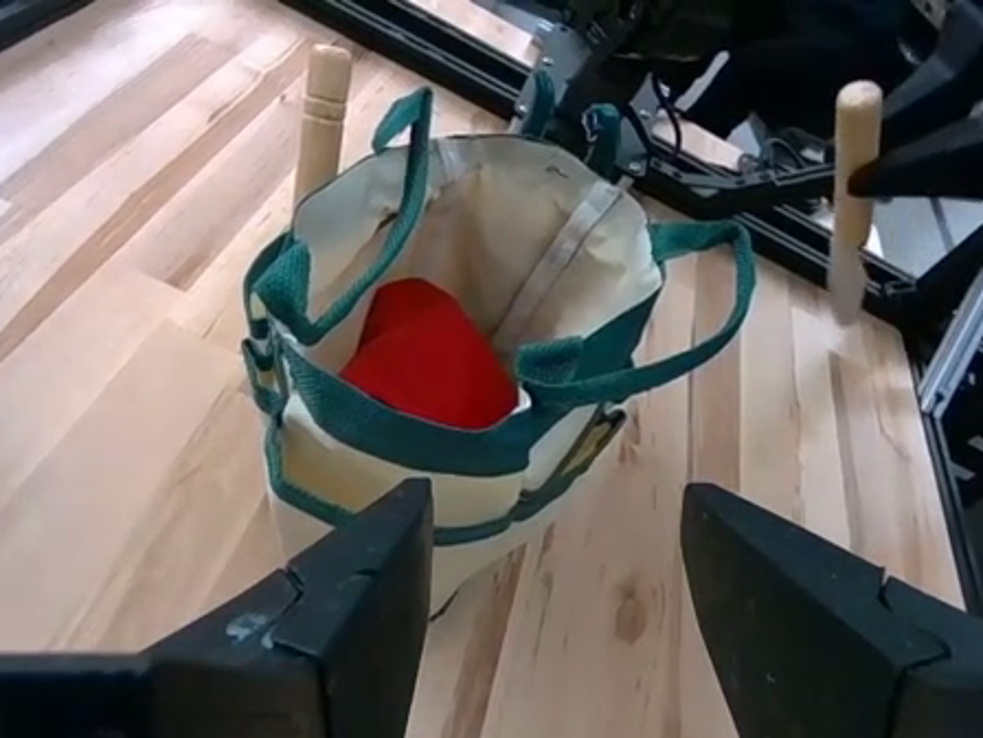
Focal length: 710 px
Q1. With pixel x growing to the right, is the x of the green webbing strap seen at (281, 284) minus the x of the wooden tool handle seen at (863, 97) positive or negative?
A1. Negative

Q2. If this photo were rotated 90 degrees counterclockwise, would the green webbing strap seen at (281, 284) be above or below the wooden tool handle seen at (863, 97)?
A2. Below

